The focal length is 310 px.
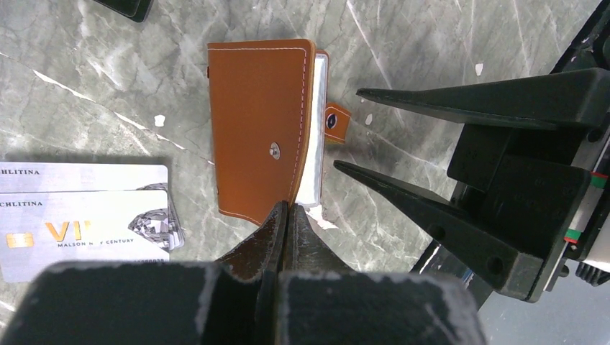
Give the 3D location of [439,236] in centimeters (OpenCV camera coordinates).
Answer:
(7.2, 3.3, 16.4)

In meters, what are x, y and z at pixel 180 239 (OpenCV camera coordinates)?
(-0.082, 0.044, 0.207)

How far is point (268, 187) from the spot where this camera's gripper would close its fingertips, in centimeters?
2.4

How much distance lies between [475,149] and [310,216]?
0.123 metres

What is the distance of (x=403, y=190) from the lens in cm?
17.9

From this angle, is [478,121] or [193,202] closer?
[478,121]

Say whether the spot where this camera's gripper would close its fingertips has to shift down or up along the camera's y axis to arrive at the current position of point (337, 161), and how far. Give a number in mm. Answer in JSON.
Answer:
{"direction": "up", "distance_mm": 26}

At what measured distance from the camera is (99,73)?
6.55 inches

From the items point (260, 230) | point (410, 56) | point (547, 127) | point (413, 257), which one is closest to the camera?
point (260, 230)

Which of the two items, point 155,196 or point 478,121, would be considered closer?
point 478,121

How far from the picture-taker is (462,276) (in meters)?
0.330

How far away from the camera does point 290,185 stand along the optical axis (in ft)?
0.492

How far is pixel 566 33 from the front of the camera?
0.272m

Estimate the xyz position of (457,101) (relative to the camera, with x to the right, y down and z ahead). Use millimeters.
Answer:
(81, -38, 163)

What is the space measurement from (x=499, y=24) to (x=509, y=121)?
15.0 cm

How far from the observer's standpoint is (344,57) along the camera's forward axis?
0.210 metres

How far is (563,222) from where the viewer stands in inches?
4.95

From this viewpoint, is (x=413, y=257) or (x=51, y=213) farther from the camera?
(x=413, y=257)

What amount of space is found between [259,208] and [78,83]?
11.8 cm

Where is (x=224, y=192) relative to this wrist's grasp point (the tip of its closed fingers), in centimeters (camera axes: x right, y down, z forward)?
(-4.5, -0.6, 5.0)

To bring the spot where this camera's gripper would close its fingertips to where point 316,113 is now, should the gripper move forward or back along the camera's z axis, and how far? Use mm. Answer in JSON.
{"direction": "forward", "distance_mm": 28}

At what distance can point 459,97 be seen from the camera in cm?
16.2

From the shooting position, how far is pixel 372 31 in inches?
8.31

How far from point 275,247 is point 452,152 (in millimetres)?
230

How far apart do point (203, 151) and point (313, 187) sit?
2.92 inches

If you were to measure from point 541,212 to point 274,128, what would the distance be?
0.127 m

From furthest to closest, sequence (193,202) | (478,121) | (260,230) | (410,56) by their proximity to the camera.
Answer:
(410,56) → (193,202) → (478,121) → (260,230)
